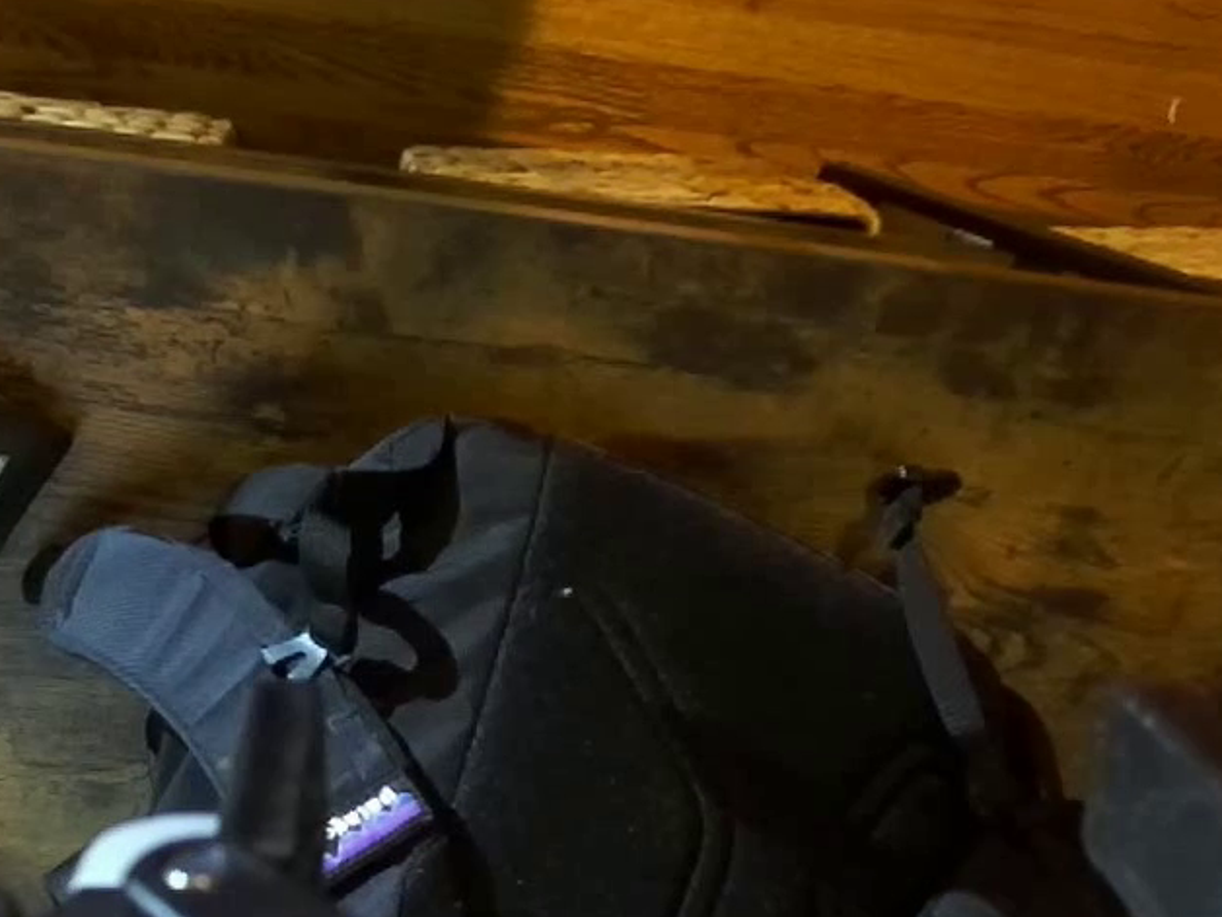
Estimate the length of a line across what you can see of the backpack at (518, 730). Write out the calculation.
Real size ≈ 33.9 cm
Opposite edges: (94, 663), (1055, 816)
Size in pixels = √((1055 − 94)² + (816 − 663)²) = 973 px
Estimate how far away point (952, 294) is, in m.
0.554
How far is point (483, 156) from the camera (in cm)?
111.8
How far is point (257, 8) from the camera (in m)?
1.210
